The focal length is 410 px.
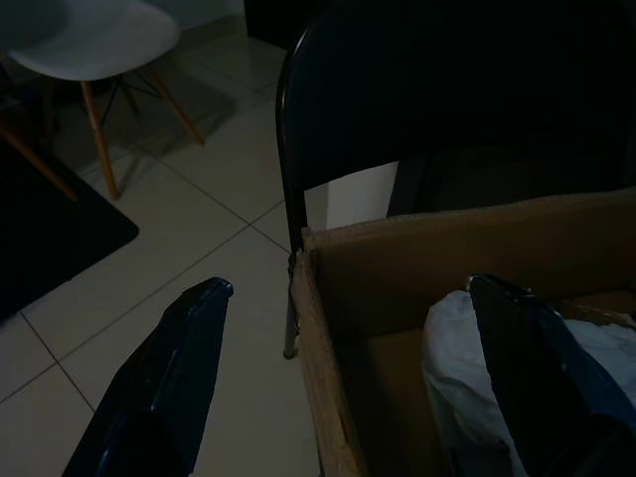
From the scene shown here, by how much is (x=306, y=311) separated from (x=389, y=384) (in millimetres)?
179

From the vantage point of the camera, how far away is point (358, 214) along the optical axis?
823mm

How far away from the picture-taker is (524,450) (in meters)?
0.082

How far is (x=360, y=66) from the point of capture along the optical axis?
39.1cm

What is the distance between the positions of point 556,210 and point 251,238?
0.837 meters

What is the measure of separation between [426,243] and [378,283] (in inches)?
2.34

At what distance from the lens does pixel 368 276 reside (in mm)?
375

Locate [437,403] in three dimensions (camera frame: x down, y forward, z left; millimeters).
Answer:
(165, 406, -114)

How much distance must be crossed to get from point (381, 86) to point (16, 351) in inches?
37.07

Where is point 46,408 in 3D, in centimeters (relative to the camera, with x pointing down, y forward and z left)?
(33.5, 80.2, 54.3)

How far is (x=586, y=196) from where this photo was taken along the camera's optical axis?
1.278ft

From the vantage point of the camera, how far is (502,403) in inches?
3.59

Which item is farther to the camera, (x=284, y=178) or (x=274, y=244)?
(x=274, y=244)

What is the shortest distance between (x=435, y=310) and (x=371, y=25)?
0.889ft

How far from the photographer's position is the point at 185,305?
0.087 meters

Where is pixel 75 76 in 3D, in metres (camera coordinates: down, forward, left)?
(-0.364, 0.916, 0.556)

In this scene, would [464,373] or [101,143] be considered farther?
[101,143]

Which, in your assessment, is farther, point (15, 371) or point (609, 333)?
point (15, 371)

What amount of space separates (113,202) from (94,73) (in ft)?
1.268

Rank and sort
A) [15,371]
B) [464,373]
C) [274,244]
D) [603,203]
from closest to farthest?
[464,373] → [603,203] → [15,371] → [274,244]

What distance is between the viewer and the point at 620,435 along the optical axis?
64 millimetres

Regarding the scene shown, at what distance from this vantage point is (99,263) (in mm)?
1033

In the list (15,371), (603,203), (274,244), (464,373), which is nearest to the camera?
(464,373)
